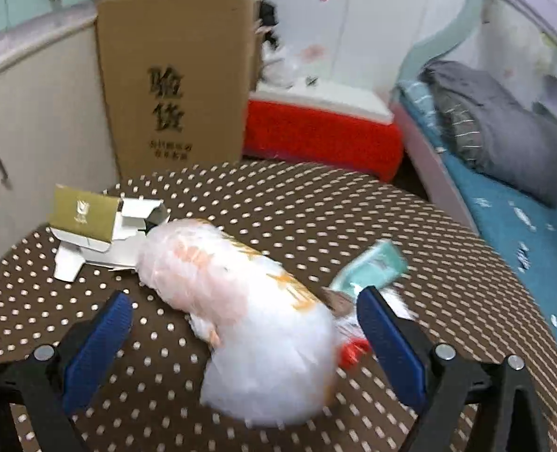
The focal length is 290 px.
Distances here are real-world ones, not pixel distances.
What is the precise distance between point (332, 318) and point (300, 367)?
0.095 feet

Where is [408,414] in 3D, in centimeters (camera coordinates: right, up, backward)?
(8.6, -12.0, -14.1)

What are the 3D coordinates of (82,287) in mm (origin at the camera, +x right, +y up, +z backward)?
(-128, -43, -156)

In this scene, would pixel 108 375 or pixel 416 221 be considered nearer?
pixel 108 375

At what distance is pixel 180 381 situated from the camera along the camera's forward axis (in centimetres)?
13.7

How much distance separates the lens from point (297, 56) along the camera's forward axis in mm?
1289

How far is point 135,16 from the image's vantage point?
54.5 cm

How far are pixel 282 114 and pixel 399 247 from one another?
1.061 m

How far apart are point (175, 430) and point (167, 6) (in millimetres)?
822

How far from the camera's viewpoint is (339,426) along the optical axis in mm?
134

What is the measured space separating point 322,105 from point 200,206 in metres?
1.125

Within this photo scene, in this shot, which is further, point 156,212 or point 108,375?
point 156,212

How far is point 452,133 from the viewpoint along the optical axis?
0.986 meters

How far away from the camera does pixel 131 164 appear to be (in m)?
0.944

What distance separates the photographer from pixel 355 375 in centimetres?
15.6

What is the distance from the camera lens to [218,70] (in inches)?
27.85

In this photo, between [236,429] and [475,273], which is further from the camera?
[475,273]

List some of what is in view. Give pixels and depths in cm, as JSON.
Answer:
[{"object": "dotted brown table", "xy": [334, 217], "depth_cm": 24.1}, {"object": "crumpled white plastic bag", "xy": [241, 320], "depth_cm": 12.1}, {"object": "torn gold-and-white carton", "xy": [95, 226], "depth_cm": 15.2}]
